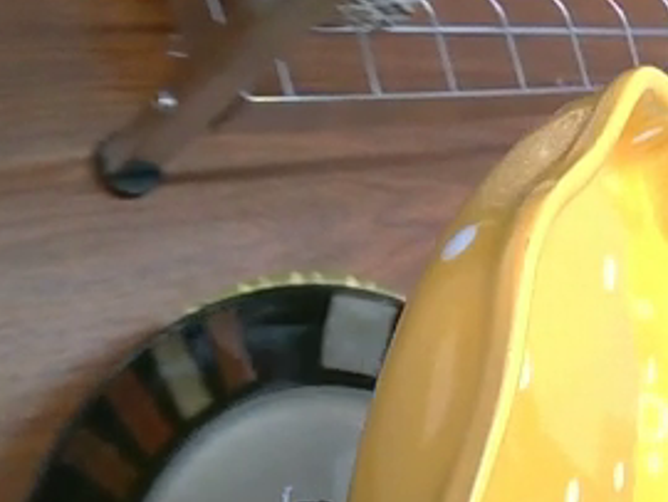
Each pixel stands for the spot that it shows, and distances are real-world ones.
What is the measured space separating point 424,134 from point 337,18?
0.342 feet

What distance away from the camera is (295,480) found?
31.5cm

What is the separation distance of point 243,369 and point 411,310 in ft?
0.59

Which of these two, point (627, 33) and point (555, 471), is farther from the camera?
point (627, 33)

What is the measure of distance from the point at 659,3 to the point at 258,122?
0.27 m

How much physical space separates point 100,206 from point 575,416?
209 mm

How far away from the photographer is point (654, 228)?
0.23 meters

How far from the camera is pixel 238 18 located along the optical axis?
27.1cm

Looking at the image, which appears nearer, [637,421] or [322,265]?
[637,421]

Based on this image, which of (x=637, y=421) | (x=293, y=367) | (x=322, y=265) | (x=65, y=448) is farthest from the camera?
(x=322, y=265)

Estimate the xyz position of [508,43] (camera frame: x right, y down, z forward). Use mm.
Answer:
(85, -99, 471)

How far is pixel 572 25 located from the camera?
1.618 ft

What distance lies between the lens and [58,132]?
35.5 cm

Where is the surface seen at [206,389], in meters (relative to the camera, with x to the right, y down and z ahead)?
(-0.039, 0.043, 0.300)

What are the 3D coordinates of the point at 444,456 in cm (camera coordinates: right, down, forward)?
(1.3, 2.5, 11.5)

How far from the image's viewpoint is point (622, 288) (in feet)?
0.74

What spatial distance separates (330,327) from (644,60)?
285 mm

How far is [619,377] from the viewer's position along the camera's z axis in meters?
0.23

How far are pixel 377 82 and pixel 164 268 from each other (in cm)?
13.0

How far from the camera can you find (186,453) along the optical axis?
0.29m

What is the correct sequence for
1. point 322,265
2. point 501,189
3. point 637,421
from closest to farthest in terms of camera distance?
point 501,189 < point 637,421 < point 322,265

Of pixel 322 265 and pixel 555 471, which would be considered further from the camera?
pixel 322 265

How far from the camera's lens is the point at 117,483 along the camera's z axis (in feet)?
0.91
